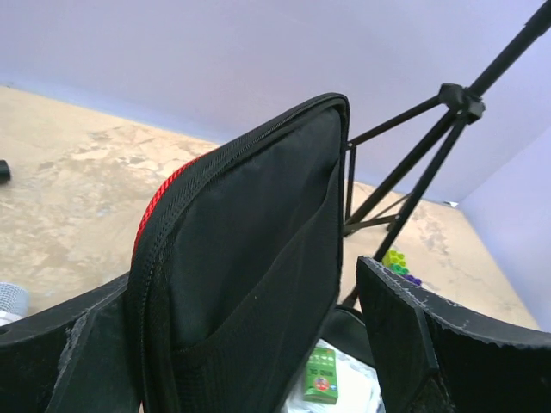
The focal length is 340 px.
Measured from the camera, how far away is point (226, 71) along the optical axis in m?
0.565

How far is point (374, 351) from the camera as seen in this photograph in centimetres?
12.5

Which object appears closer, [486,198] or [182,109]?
[182,109]

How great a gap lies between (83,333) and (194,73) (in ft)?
1.799

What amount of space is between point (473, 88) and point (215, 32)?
14.85 inches

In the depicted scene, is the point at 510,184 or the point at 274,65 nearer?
the point at 274,65

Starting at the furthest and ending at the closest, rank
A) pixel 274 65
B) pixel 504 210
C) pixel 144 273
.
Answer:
pixel 504 210, pixel 274 65, pixel 144 273

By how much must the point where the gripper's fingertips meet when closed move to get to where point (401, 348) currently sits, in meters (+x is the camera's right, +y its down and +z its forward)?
(0.044, 0.016, -0.050)

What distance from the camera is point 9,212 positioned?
0.366 meters

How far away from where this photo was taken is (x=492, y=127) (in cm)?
76.6

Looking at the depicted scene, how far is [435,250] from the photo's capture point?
28.15 inches

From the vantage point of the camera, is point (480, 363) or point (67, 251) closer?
point (480, 363)

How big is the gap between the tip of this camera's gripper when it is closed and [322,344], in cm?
29.7

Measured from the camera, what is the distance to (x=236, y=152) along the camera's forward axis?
13.4cm

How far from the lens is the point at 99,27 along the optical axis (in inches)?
19.04

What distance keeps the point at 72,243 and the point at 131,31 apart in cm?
32.7

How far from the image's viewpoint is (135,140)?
528mm

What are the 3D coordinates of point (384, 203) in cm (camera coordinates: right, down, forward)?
(23.2, -1.3, 75.2)

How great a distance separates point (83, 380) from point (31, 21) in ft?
1.885

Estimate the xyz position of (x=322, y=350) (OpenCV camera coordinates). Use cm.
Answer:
(4.6, 15.9, 37.5)

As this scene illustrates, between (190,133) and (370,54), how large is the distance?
34.9cm

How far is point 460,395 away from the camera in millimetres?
67

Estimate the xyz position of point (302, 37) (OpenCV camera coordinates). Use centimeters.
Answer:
(3.5, -28.1, 54.5)

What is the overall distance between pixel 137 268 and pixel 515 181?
3.182 ft

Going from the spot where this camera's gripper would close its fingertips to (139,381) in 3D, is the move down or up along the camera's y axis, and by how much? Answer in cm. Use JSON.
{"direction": "down", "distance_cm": 3.0}

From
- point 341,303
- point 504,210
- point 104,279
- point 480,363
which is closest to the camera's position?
point 480,363

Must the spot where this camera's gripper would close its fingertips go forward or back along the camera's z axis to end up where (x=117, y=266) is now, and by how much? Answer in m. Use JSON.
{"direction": "forward", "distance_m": 0.233}
